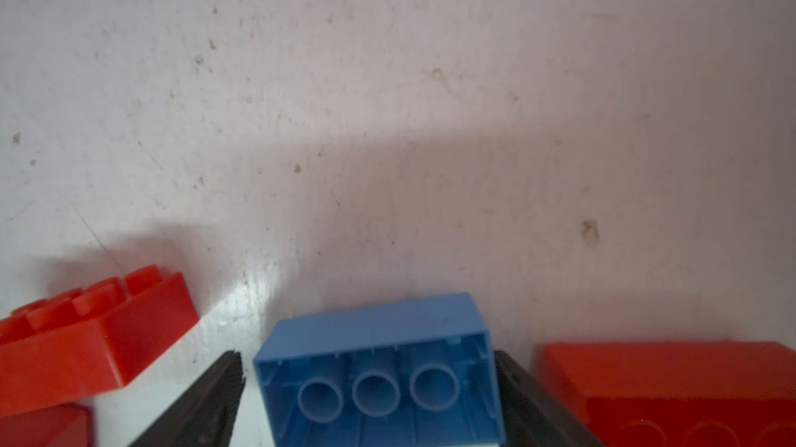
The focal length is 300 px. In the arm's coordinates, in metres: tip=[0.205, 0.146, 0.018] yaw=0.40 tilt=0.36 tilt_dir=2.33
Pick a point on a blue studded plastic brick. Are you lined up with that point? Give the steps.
Blue studded plastic brick: at (422, 378)
Spot straight below the gripper: (357, 366)
Offset right in the image ≈ 0.019 m
Offset up in the image ≈ 0.006 m, after correcting for the viewing angle (in raw pixels, the point is below the landing spot)
Image right, in the arm's axes = (cos(yaw), sin(yaw)) = (cos(0.40), sin(0.40)) = (0.921, 0.389)
Image up, in the arm's axes = (-sin(yaw), cos(yaw)) = (-0.389, 0.921)
Move = offset right × image right + offset up × image up = 0.019 × (0.921, 0.389) + 0.006 × (-0.389, 0.921) = (0.015, 0.013) m
Target = tip + move = (0.205, 0.146) + (0.015, 0.013) = (0.220, 0.159) m
Length of the move = √(0.015² + 0.013²) = 0.01985 m
Lined up (within 0.02 m)? 0.01985 < 0.02, so yes
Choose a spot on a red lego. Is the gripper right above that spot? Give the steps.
Red lego: at (72, 345)
Spot straight below the gripper: (357, 366)
Offset right in the image ≈ -0.074 m
Offset up in the image ≈ 0.016 m
Image right, in the arm's axes = (cos(yaw), sin(yaw)) = (cos(0.40), sin(0.40)) = (0.921, 0.389)
Image up, in the arm's axes = (-sin(yaw), cos(yaw)) = (-0.389, 0.921)
Move = offset right × image right + offset up × image up = -0.074 × (0.921, 0.389) + 0.016 × (-0.389, 0.921) = (-0.074, -0.014) m
Target = tip + move = (0.205, 0.146) + (-0.074, -0.014) = (0.131, 0.132) m
Length of the move = √((-0.074)² + (-0.014)²) = 0.075 m
Lined up (within 0.02 m)? 0.075 ≥ 0.02, so no
